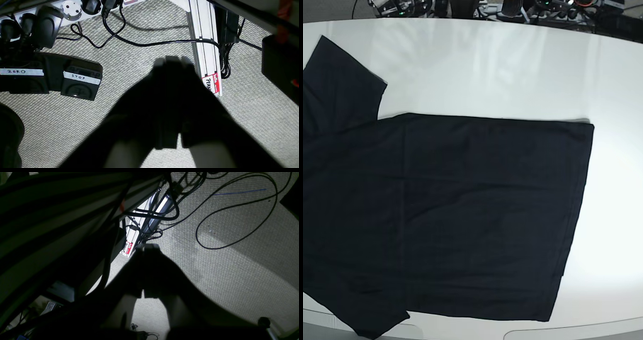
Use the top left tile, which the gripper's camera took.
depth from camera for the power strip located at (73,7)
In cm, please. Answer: around 43.9cm
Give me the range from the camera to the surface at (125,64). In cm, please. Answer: around 60.9cm
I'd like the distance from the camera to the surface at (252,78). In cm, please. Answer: around 72.0cm
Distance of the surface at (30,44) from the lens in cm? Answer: around 48.5cm
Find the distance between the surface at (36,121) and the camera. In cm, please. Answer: around 68.6cm
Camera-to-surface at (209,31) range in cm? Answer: around 51.5cm
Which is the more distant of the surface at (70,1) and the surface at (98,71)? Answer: the surface at (98,71)
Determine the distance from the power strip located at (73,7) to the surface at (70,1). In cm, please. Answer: around 1.4cm
